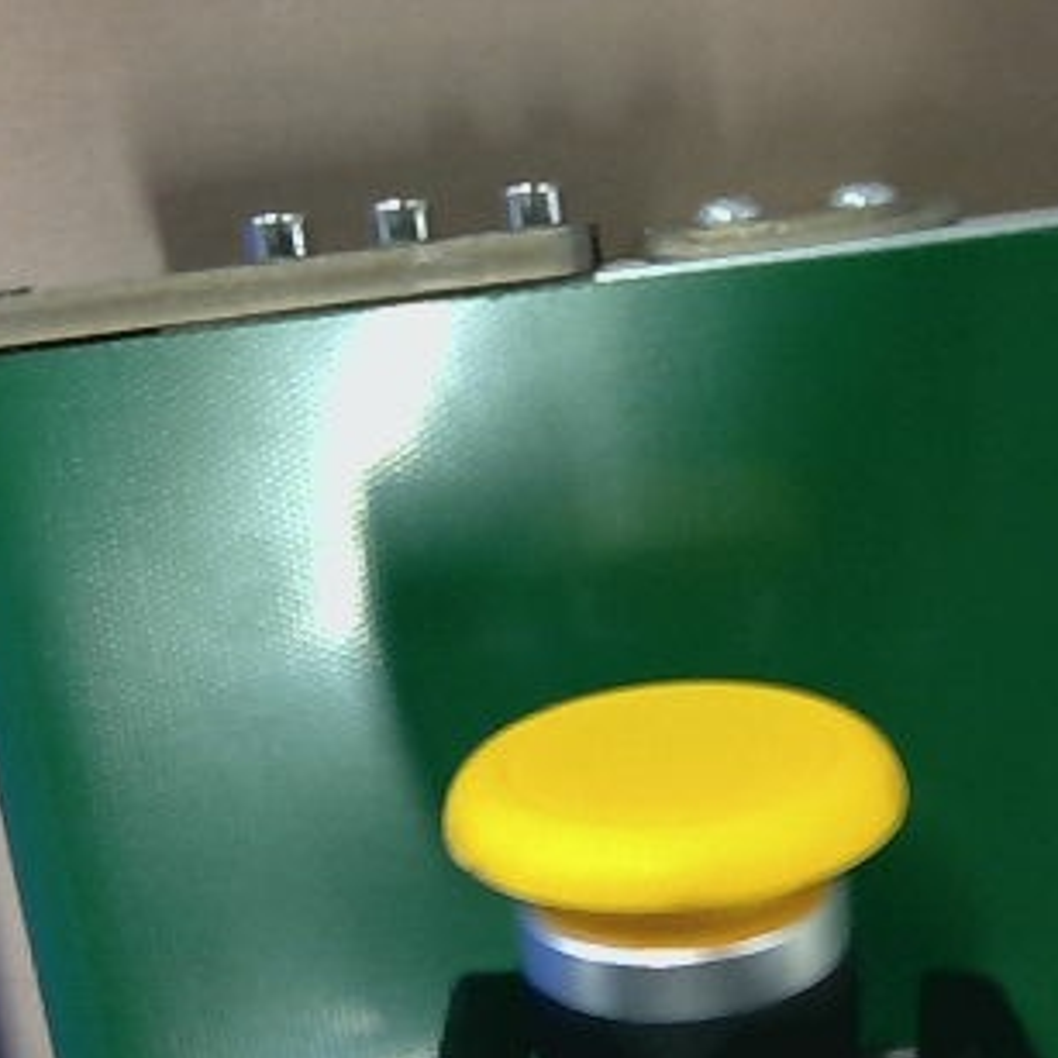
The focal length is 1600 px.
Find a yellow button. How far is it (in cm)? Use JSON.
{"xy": [697, 804], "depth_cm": 13.8}
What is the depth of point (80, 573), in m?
0.180
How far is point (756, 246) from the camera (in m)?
0.173
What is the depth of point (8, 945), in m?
0.265
